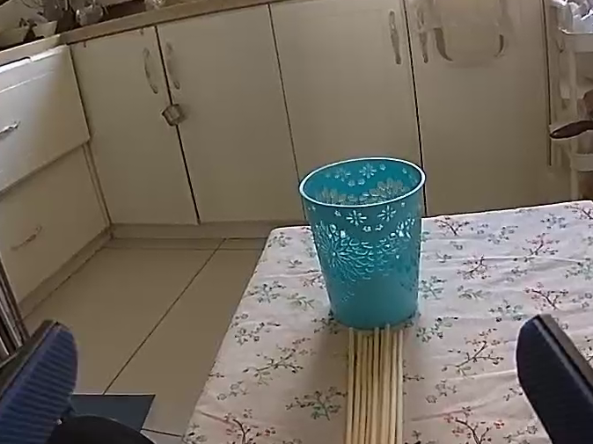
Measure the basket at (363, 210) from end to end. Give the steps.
True size ~ 19.5 cm
Edges: (362, 158), (362, 329)
Apparent size = 329 - 158 = 171 px
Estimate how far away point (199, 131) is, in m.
1.645
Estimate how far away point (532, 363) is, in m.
0.102
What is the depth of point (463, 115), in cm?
140.9
